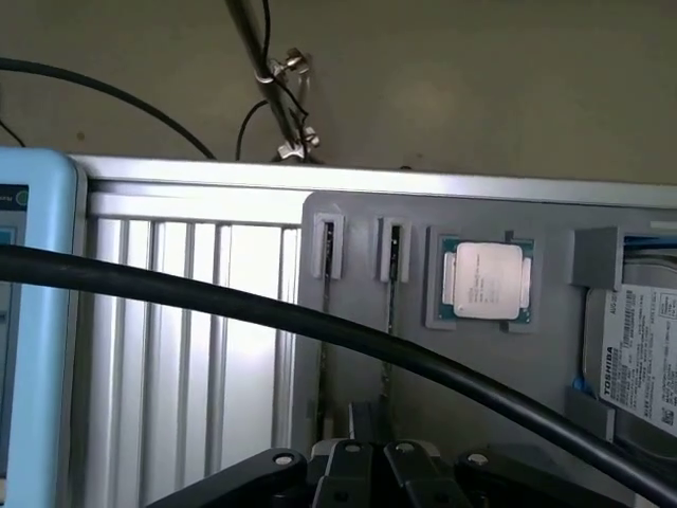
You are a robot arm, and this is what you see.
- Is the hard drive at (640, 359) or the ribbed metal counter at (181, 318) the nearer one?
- The hard drive
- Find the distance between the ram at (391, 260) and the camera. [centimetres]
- 22.5 cm
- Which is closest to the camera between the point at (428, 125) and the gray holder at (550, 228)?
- The gray holder at (550, 228)
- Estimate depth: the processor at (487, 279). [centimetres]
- 23.1 cm
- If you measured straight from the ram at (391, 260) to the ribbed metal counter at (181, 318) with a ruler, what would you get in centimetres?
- 13.2 cm
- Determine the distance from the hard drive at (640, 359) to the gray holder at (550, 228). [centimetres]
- 8.6 cm
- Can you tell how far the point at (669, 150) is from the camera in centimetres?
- 111.9 cm
